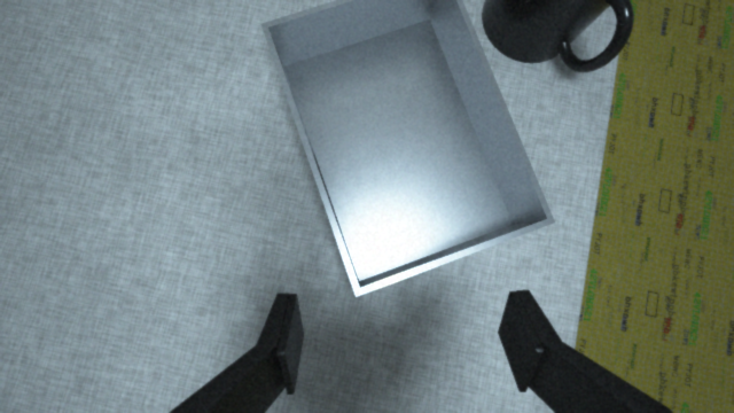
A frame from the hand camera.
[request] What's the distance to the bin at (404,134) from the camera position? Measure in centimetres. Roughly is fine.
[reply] Looks like 32 cm.
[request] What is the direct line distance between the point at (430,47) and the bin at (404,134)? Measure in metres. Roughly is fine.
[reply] They're about 0.09 m apart.
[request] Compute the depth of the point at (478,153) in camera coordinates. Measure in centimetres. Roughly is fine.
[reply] About 32 cm.
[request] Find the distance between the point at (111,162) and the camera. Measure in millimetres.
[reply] Close to 312 mm.
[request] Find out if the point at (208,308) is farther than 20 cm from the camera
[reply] Yes.
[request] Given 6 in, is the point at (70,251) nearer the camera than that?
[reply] No.
